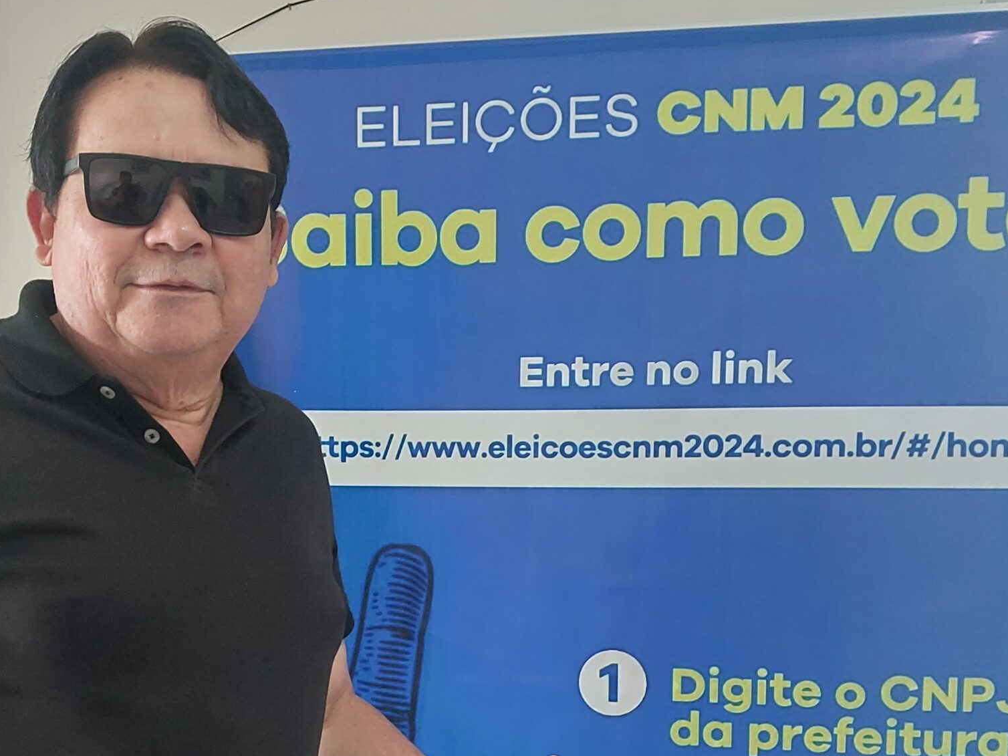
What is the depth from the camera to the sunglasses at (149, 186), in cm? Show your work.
Opposite edges: (63, 172), (276, 197)
Physical size across the view ~ 16.3 cm
Apparent size = sqrt((276 - 63)**2 + (197 - 172)**2) = 214 px
Focal length ~ 1480 px
Distance = focal length * physical size / apparent size = 1480 * 16.3 / 214 = 112.7 cm
